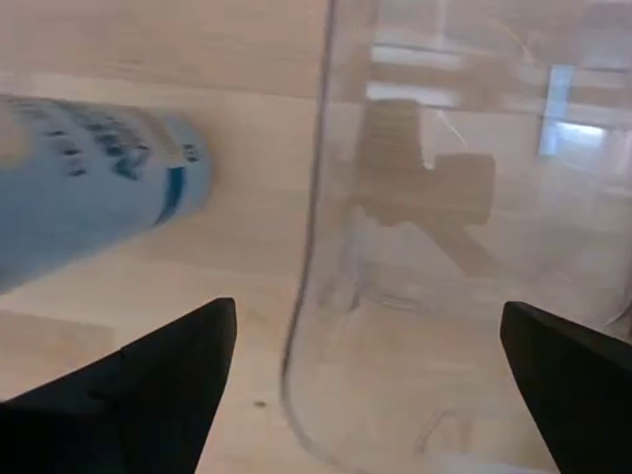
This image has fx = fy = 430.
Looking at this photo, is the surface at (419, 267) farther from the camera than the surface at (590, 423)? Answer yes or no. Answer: yes
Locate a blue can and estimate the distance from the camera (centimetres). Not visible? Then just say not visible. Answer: (40, 184), 11 cm
